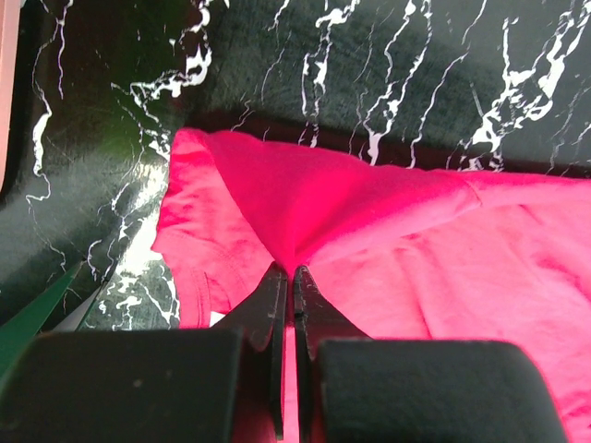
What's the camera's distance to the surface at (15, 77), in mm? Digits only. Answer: 244
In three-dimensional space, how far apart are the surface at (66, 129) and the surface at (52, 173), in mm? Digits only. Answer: 37
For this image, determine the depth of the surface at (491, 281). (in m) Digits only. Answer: 0.325
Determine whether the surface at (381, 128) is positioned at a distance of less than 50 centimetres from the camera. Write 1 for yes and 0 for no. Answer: 1
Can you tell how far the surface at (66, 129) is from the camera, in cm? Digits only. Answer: 26.2
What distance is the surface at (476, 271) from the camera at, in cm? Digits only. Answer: 32.0
